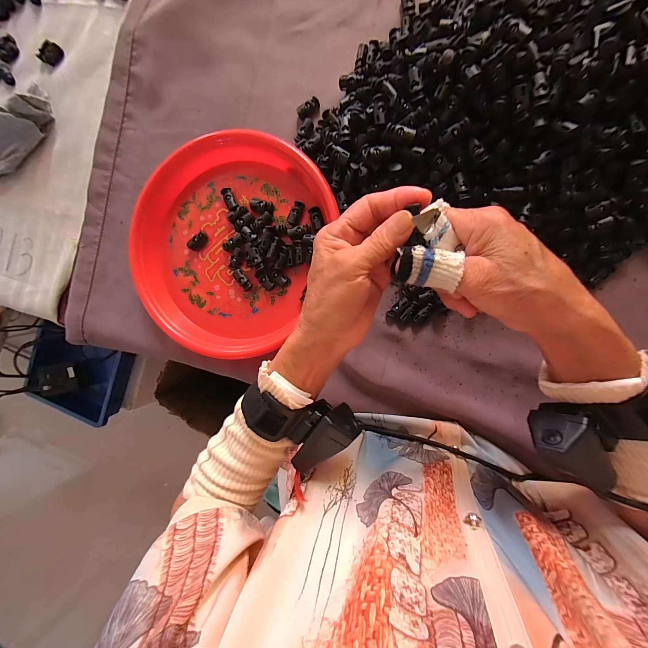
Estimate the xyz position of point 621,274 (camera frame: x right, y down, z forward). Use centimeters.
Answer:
(30.3, -5.1, 29.9)

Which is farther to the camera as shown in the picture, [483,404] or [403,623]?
[483,404]

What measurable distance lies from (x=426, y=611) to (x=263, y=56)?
1.758 ft

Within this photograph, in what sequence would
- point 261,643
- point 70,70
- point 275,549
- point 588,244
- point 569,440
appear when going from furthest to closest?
1. point 70,70
2. point 588,244
3. point 275,549
4. point 569,440
5. point 261,643

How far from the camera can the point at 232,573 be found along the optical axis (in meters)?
0.201

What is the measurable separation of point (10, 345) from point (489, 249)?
1.100 metres

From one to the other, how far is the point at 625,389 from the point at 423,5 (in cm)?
41.0

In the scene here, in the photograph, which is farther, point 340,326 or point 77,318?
point 77,318

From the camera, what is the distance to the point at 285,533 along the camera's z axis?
222 millimetres

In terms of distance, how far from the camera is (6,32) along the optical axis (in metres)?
0.410

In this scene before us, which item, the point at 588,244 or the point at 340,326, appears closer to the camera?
the point at 340,326

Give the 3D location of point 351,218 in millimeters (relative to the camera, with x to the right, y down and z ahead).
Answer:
(19, -75, 208)

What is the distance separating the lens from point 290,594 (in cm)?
18.6

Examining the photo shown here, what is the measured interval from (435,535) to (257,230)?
34.2cm

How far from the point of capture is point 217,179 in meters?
0.364

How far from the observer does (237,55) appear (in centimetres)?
35.4

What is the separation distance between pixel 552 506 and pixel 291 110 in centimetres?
50.5

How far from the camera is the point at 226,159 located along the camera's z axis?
0.351 m

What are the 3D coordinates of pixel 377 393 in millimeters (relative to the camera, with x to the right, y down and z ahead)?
(62, 80, 340)

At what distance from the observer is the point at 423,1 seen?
1.041 ft

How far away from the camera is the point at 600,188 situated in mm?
262

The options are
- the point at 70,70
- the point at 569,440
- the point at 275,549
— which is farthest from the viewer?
the point at 70,70

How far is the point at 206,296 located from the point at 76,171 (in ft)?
0.851
